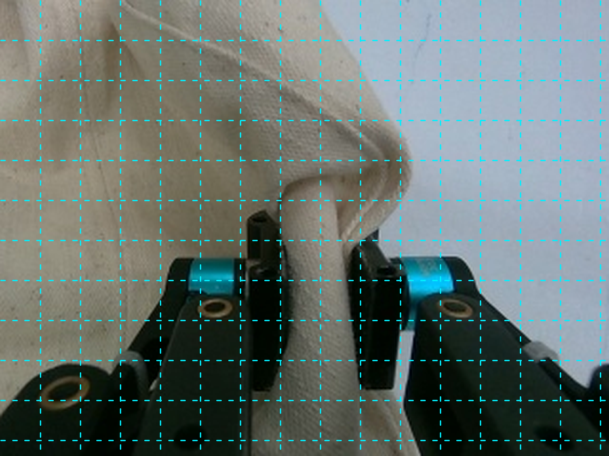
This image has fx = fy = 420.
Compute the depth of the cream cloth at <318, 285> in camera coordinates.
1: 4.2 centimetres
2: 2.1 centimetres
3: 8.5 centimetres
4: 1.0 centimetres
3
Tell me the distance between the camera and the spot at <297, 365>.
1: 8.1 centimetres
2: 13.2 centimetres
1
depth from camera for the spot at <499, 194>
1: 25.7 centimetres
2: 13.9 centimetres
2
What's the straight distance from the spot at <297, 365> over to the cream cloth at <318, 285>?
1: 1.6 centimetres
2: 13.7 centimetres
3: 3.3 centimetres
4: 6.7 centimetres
1
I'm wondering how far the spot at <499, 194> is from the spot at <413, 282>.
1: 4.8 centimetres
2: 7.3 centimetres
2
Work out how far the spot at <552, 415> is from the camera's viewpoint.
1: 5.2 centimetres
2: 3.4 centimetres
1
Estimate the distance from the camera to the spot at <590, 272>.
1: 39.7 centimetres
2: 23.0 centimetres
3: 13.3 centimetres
3
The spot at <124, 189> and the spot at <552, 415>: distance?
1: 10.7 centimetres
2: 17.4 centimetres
1
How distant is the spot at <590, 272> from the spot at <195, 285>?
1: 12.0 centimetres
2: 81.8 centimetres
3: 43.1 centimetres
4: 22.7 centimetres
1
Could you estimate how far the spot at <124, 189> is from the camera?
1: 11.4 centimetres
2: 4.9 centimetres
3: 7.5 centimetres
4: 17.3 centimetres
1
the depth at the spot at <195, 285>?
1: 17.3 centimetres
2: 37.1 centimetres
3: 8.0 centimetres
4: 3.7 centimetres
3
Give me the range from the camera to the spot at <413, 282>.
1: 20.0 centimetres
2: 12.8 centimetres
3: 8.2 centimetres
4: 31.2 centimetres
3
